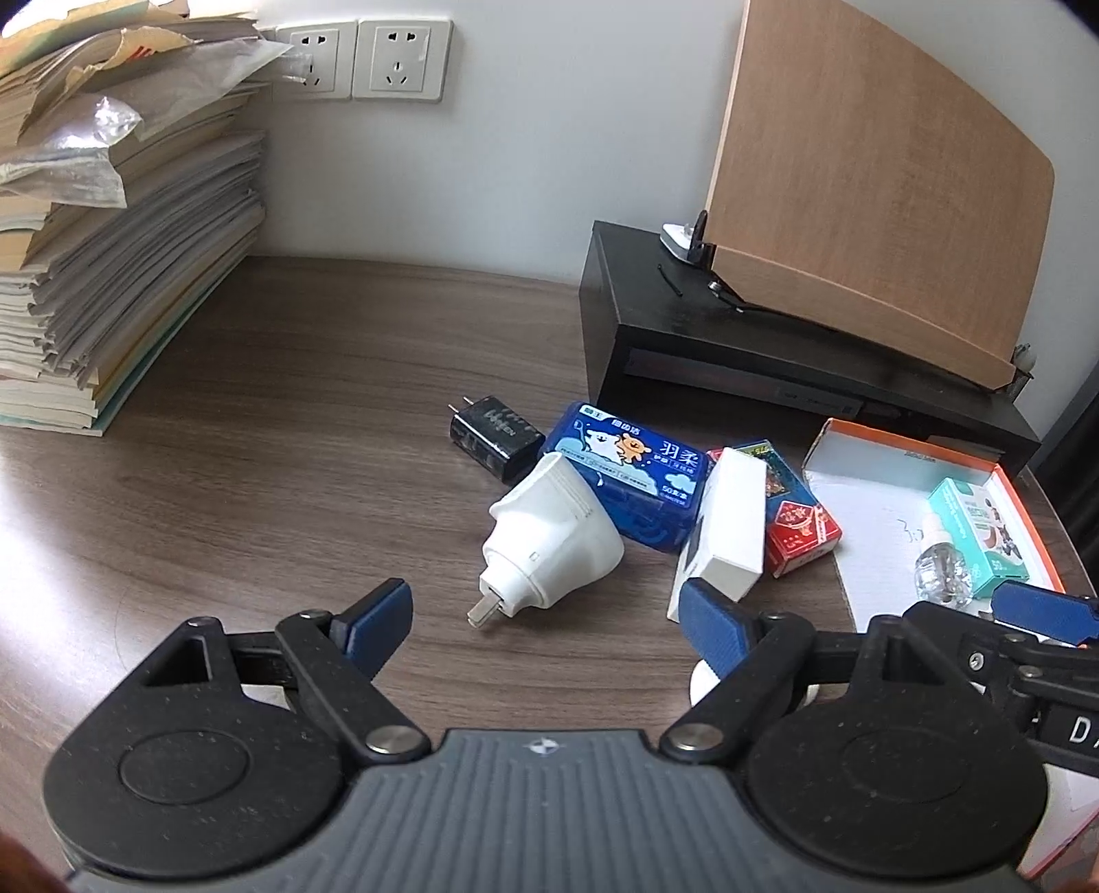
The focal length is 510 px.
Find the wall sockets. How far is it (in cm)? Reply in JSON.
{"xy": [398, 62], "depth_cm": 32.6}
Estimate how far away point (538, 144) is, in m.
0.392
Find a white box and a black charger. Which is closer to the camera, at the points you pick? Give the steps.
White box: at (724, 529), depth ≈ 21.7 cm
Black charger: at (492, 432), depth ≈ 28.6 cm
Depths: 21.7 < 28.6
Answer: white box
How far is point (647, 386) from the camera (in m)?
0.381
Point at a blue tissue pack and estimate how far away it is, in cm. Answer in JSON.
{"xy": [632, 473], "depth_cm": 26.6}
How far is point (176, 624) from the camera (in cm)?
19.0
